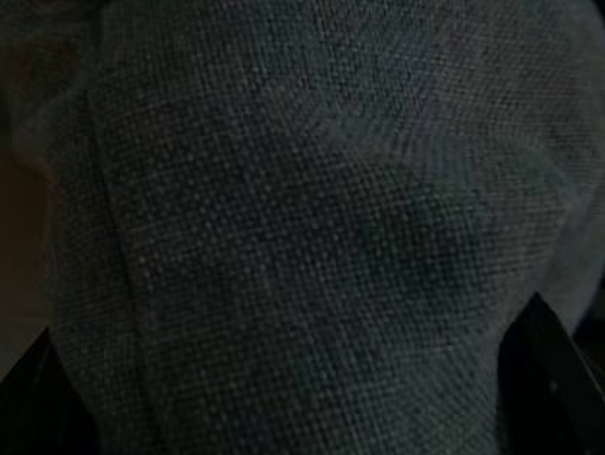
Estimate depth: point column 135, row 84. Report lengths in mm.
62 mm
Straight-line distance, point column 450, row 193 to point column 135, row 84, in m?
0.035 m
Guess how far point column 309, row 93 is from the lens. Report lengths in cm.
6.2 cm
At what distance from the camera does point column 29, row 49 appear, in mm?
76 mm
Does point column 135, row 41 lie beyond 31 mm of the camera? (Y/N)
Y
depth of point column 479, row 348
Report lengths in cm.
6.7 cm
